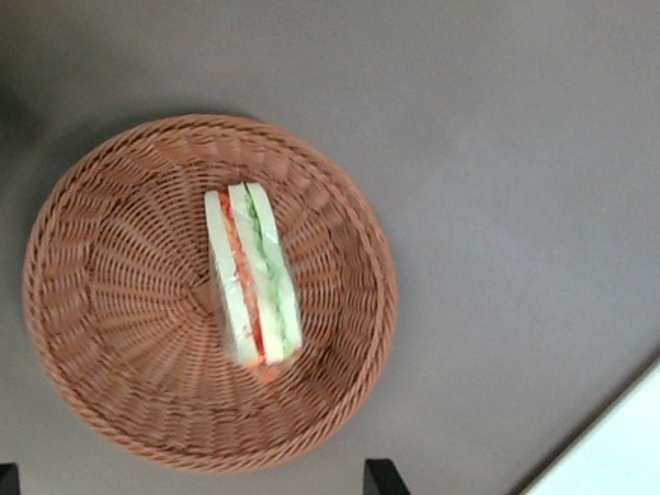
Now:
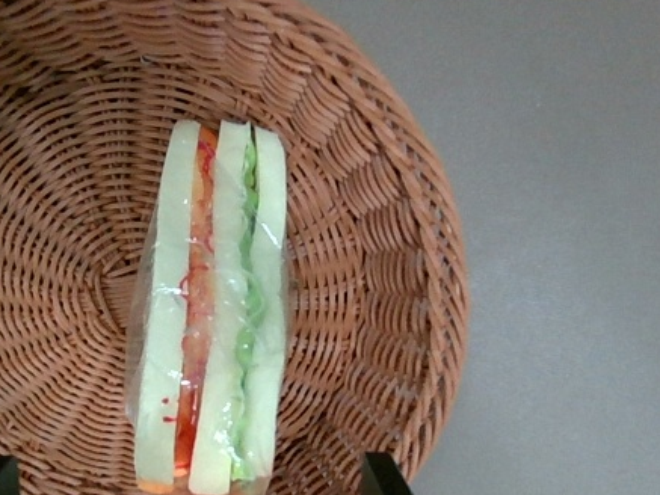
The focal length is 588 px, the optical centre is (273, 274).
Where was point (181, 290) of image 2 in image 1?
[236, 277]
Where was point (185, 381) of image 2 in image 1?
[250, 317]
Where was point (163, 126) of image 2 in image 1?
[198, 197]
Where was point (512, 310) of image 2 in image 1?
[427, 234]
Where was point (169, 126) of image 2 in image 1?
[201, 196]
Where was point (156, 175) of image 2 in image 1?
[203, 225]
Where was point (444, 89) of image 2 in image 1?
[343, 125]
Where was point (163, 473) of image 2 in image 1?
[253, 357]
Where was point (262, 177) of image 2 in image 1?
[258, 209]
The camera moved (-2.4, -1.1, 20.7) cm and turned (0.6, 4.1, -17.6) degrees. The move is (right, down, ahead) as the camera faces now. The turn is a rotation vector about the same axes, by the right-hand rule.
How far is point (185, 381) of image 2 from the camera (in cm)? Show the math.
Match in image 1: (250, 317)
Lens distortion: small
With the camera's turn undone = (250, 317) rotated by (-0.6, -4.1, 17.6) degrees = (195, 308)
Shift in y = 308 − 381 = -73 px
Pixels from centre = 308 − 274 = 34 px
Depth = (focal length × move down − pixels from centre × move ahead) ÷ shift = (588 × (-1.1) − 34 × 20.7) ÷ (-73) = (-646.8 − 703.8) ÷ (-73) = -1350.6 ÷ (-73) = 18.5 cm
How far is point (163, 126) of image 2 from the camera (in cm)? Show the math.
Match in image 1: (198, 197)
Lens distortion: small
With the camera's turn undone = (198, 197) rotated by (-0.6, -4.1, 17.6) degrees = (182, 177)
Shift in y = 177 − 126 = 51 px
Pixels from centre = 177 − 274 = -97 px
Depth = (focal length × move down − pixels from centre × move ahead) ÷ shift = (588 × (-1.1) − (-97) × 20.7) ÷ 51 = (-646.8 − (-2007.9)) ÷ 51 = 1361.1 ÷ 51 = 26.7 cm
